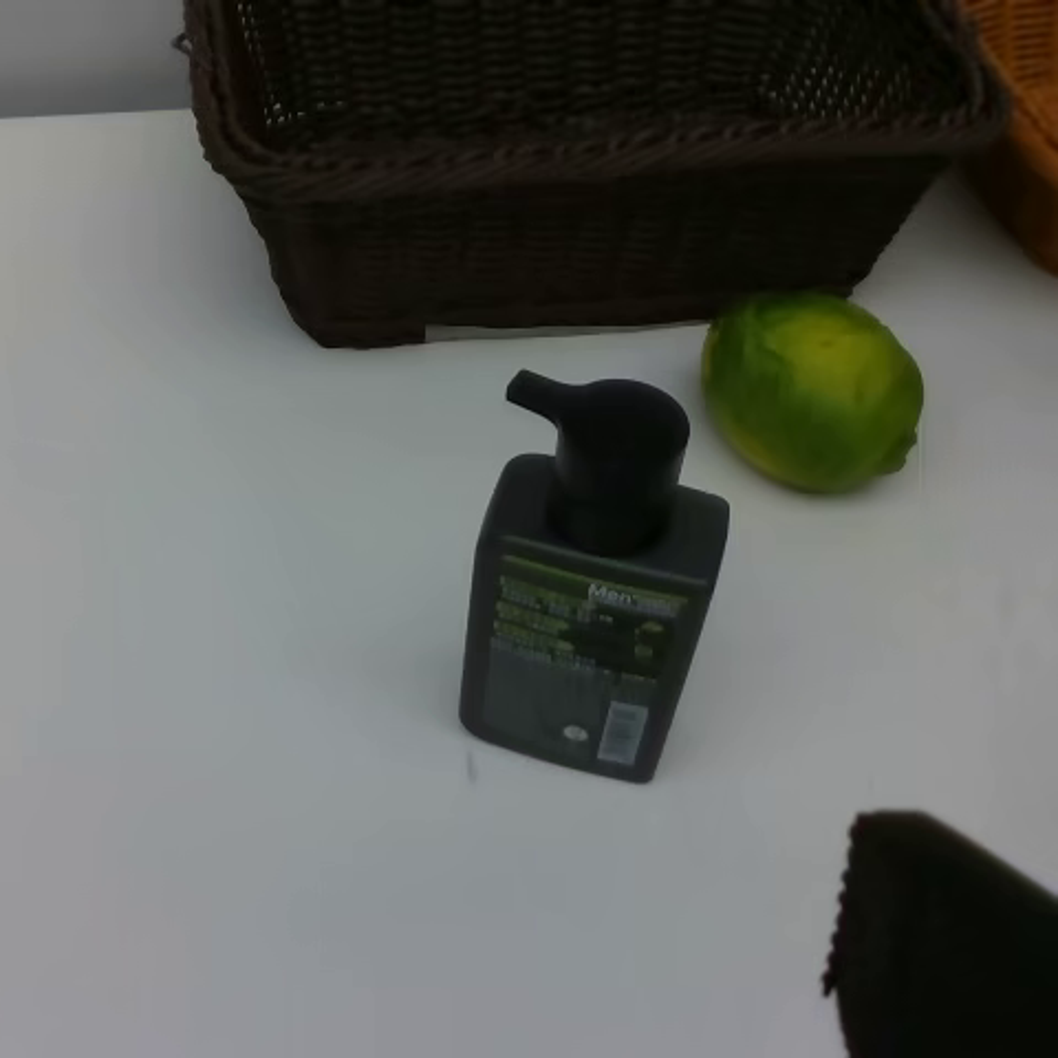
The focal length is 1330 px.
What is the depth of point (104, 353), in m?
0.535
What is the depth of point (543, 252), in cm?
50.1
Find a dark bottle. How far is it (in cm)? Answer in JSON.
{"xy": [600, 556], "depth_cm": 34.7}
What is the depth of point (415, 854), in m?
0.398
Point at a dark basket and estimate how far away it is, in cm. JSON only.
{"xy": [468, 164], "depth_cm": 45.7}
